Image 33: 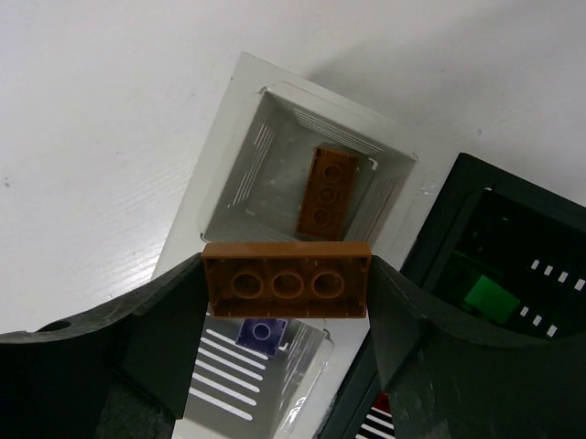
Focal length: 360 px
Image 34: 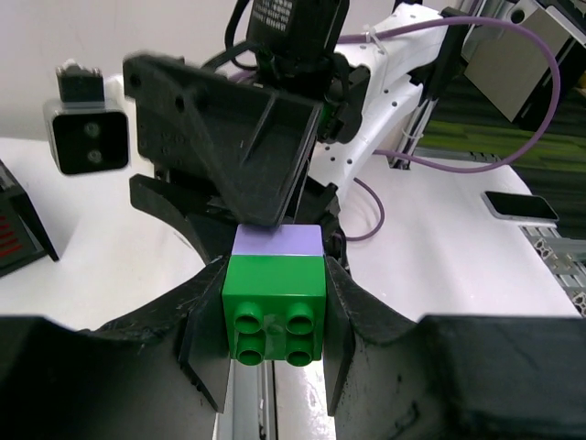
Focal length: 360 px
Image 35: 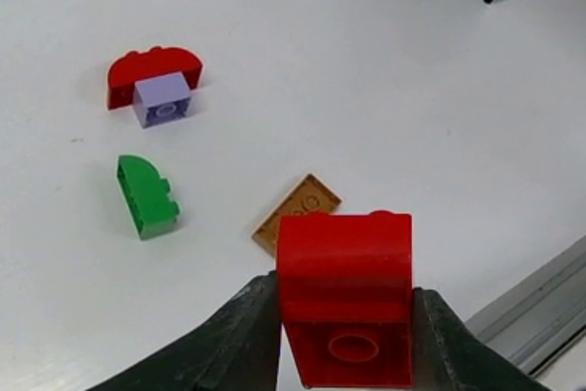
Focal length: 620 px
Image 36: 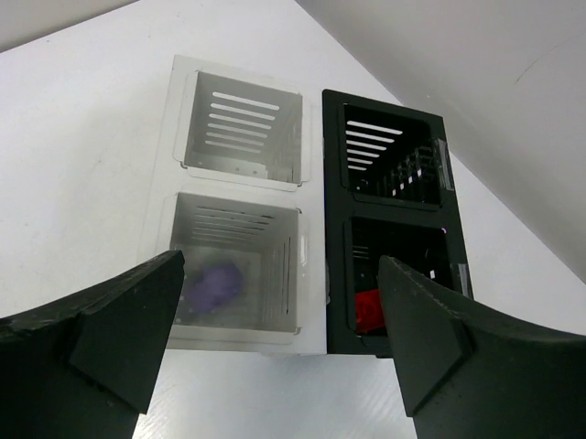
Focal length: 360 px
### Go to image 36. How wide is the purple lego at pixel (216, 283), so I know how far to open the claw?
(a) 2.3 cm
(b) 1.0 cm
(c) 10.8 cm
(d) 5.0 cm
d

